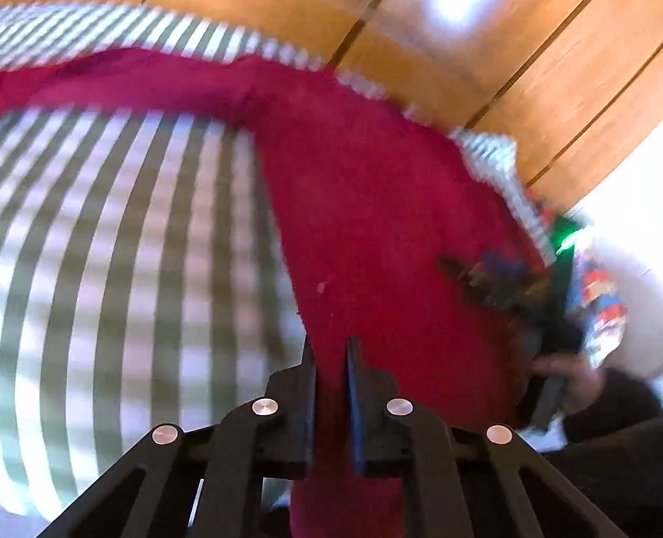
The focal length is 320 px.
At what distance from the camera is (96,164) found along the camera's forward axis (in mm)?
151

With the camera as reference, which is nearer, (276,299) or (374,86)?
(276,299)

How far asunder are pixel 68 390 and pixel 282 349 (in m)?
0.103

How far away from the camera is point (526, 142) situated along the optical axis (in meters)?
0.732

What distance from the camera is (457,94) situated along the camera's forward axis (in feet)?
1.970

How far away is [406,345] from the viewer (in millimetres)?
187

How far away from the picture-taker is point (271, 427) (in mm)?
71

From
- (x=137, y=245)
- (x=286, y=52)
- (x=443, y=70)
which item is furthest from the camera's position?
(x=443, y=70)

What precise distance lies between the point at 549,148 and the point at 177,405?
1.046m

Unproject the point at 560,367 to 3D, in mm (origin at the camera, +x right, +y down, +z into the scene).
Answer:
(161, 69, 178)

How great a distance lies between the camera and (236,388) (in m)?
0.131

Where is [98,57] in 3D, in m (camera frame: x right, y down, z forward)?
(-0.226, -0.205, 0.198)

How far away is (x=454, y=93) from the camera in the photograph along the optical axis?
0.599 meters

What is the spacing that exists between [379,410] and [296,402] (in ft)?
0.074

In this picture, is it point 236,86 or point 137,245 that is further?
point 236,86

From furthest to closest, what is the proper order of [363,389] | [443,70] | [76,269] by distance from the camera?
[443,70] → [76,269] → [363,389]

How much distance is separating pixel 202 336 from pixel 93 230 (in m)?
0.081

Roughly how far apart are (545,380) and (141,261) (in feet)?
0.853

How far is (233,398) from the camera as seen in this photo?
0.127 meters

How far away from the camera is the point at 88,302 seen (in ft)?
0.371

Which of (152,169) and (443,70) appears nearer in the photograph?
(152,169)

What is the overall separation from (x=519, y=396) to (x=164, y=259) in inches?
9.80

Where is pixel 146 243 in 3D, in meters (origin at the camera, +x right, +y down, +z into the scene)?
(-0.095, -0.013, 0.146)
